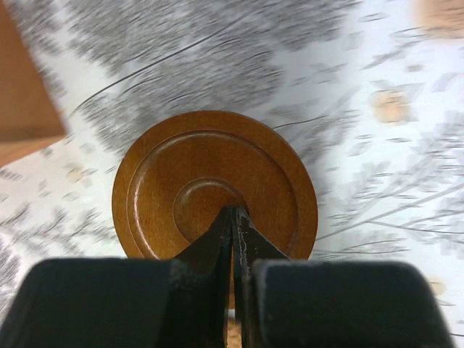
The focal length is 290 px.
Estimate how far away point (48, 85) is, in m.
0.156
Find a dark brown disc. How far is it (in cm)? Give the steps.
Position in the image: (199, 162)
Edges: (114, 184), (311, 184)
Size in the image = 311 - 114 = 197 px
True size ≈ 9.8 cm
Depth = focal length · true size / size in the image = 290 · 9.8 / 197 = 14.4 cm
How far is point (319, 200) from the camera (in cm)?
14.8
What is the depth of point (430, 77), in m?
0.127
